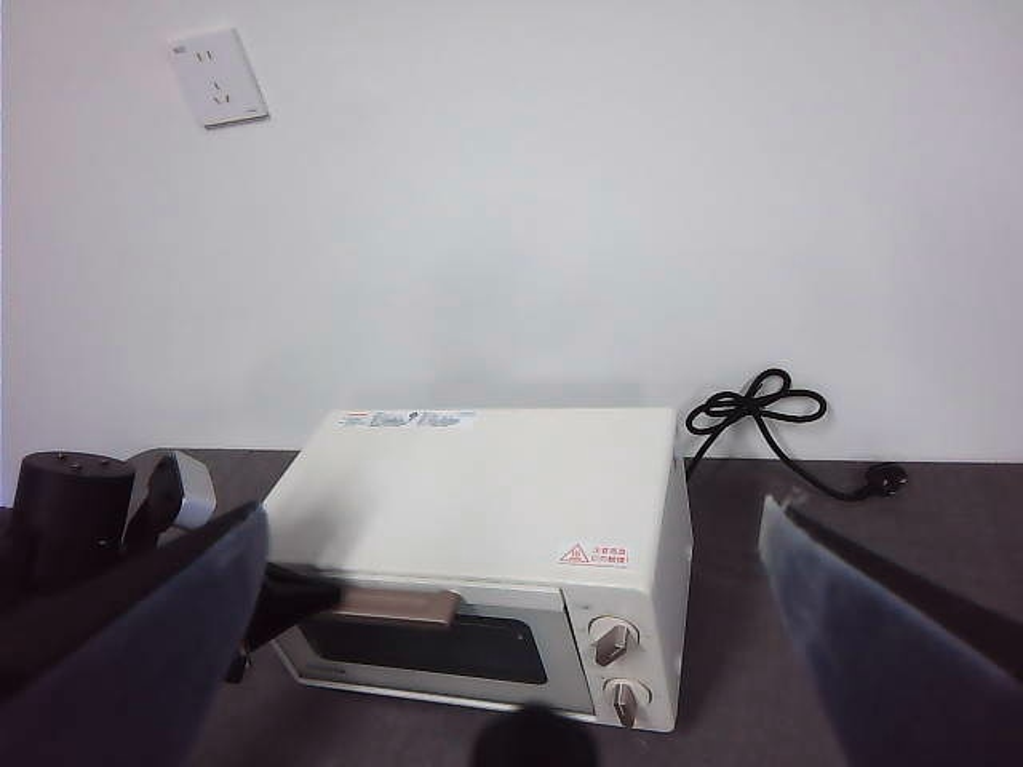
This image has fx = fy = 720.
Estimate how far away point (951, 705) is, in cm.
8.6
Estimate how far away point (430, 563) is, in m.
0.543
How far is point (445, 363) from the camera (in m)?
0.877
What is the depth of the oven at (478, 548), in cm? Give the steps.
Physical size ≈ 26.3 cm
Edges: (478, 408), (478, 705)
Apparent size = 705 - 408 = 297 px
Distance = focal length · physical size / apparent size = 720 · 26.3 / 297 = 63.8 cm
